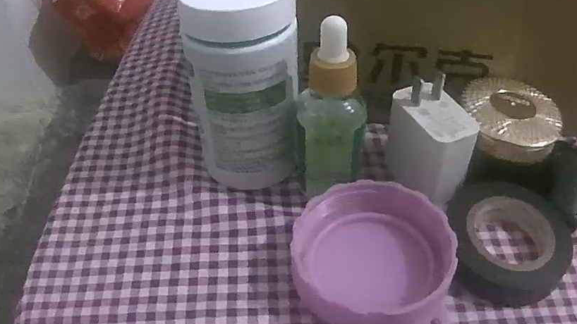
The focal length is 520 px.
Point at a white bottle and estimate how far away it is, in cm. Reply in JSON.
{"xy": [241, 75], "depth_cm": 22.4}
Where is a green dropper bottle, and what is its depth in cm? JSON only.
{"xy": [333, 117], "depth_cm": 23.8}
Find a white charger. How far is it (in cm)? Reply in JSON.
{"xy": [432, 142], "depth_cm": 24.7}
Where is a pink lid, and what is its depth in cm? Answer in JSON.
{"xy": [372, 258], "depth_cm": 25.2}
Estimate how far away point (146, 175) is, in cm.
29.0
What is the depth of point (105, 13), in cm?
94.8
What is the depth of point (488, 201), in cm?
26.6
